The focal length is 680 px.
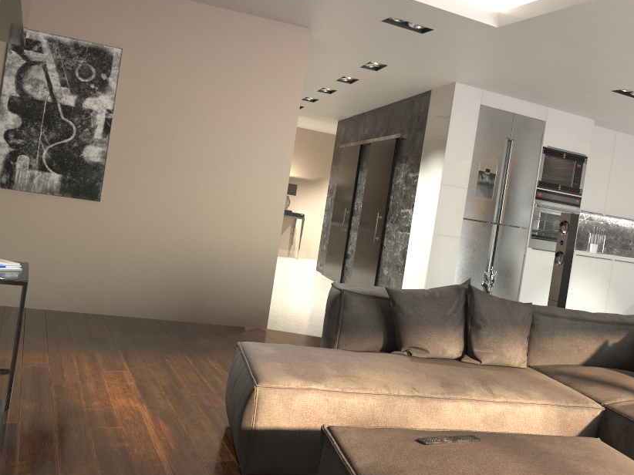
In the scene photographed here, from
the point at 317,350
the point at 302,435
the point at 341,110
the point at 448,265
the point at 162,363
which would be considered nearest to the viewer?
the point at 302,435

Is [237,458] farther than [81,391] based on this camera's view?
No

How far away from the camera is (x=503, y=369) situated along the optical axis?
3.20m

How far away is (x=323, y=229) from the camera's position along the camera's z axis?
11.2m

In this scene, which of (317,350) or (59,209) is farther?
(59,209)

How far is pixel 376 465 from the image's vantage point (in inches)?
73.4

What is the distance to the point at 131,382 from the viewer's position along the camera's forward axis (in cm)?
374

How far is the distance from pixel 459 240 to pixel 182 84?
312 centimetres

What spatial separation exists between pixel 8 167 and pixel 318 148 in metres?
8.52

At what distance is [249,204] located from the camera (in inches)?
220

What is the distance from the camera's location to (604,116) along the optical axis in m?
7.09

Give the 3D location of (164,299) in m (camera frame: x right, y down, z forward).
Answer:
(-1.19, 0.49, 5.52)

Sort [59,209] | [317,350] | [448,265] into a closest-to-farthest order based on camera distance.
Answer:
[317,350] < [59,209] < [448,265]

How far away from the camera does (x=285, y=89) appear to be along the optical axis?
5.58 metres

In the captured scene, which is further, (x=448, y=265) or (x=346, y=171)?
(x=346, y=171)

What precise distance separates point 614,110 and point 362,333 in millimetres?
4704

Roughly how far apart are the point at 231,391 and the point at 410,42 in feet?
11.6

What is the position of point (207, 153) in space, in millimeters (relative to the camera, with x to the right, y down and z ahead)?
(-862, -671, 5495)

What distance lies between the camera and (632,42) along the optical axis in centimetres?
440

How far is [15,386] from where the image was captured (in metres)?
3.45

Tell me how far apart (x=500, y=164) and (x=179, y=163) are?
10.9 feet

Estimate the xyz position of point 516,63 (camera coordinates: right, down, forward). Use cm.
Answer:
(167, -146, 551)

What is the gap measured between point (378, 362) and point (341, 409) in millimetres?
418
